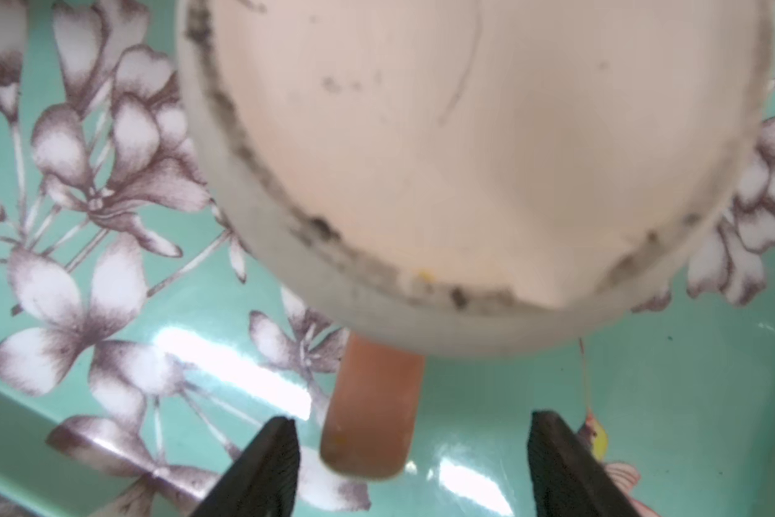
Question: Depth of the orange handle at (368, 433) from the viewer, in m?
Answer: 0.080 meters

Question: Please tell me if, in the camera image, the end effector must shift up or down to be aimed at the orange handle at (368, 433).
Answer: up

